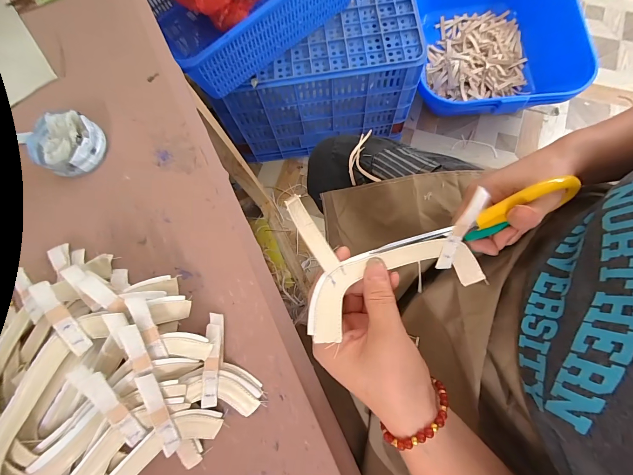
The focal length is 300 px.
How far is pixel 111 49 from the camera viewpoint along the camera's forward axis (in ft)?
1.255

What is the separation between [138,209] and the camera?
328mm

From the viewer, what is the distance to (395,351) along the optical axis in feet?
0.630

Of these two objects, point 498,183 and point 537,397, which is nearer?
point 537,397

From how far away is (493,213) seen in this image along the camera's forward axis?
23.4 cm

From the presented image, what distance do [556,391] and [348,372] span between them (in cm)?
14.4

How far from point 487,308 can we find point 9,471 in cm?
40.6

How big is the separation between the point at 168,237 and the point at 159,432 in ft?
0.587

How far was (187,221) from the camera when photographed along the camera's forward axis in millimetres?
320

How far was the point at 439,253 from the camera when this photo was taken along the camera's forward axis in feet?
0.794

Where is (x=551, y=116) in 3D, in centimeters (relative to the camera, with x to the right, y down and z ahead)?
(84.4, -43.5, 105.0)

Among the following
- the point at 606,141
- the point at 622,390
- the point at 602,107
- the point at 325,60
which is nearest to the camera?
the point at 622,390

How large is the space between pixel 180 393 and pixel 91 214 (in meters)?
0.218

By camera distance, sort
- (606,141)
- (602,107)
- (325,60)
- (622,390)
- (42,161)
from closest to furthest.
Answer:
(622,390)
(606,141)
(42,161)
(325,60)
(602,107)

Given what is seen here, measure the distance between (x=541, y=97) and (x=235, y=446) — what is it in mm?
1115

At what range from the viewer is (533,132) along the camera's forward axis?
41.75 inches

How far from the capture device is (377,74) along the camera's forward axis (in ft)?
2.506

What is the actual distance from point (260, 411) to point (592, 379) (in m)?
0.252

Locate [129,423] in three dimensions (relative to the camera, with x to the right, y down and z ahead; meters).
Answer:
(-0.146, 0.145, 0.232)

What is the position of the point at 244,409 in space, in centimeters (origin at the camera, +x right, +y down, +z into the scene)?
(-6.6, 15.9, 27.4)

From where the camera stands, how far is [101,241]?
12.68 inches

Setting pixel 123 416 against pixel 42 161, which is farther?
pixel 42 161

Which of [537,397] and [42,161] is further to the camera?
[42,161]
